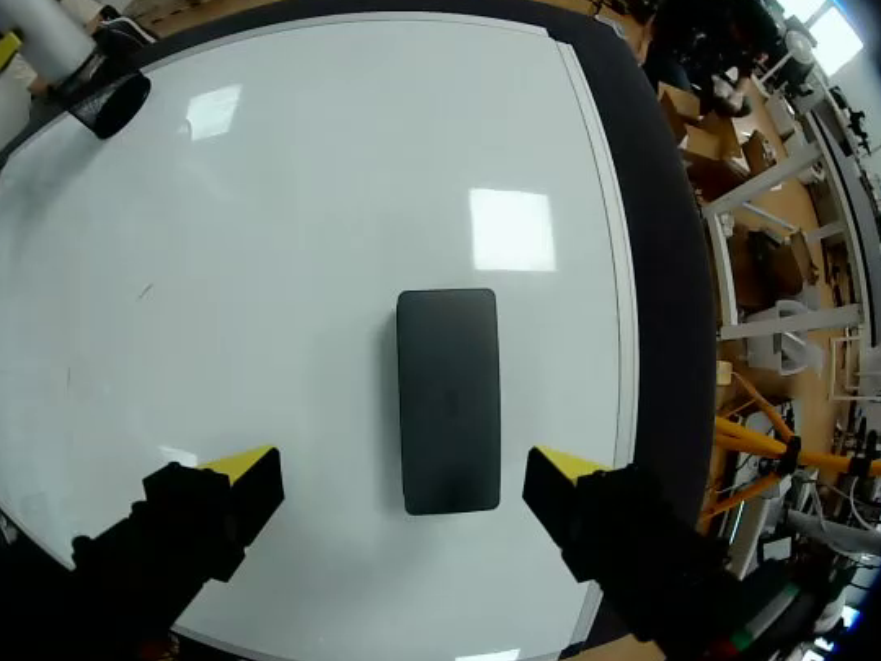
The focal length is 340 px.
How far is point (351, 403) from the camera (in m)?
0.193
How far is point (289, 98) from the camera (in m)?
0.212
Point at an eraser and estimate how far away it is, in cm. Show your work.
Location: (449, 402)
Edge pixels: (398, 403), (499, 399)
Apparent span = √((499 - 398)² + (403 - 399)²) = 101 px
Physical span ≈ 4.7 cm
Distance = focal length × physical span / apparent span = 340 × 4.7 / 101 = 15.8 cm
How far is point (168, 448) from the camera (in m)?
0.192
